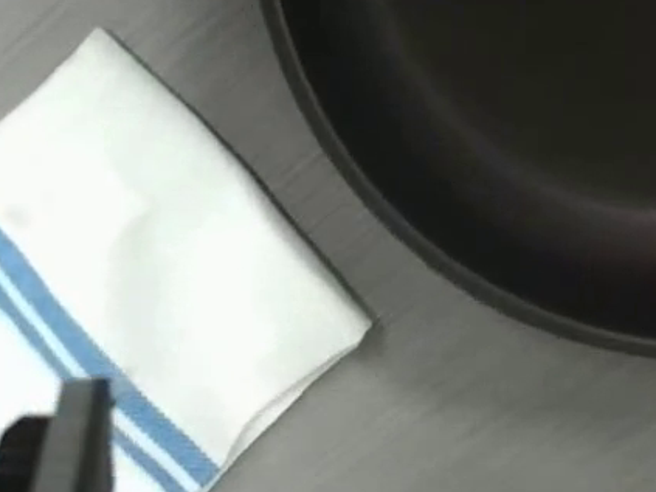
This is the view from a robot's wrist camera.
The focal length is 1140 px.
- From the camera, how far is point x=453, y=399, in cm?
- 43.4 centimetres
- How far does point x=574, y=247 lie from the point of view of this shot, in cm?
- 39.8 centimetres
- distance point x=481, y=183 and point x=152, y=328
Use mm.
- 128 millimetres
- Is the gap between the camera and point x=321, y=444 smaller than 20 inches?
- yes
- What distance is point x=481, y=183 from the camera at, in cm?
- 39.5 centimetres
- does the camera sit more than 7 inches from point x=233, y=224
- yes
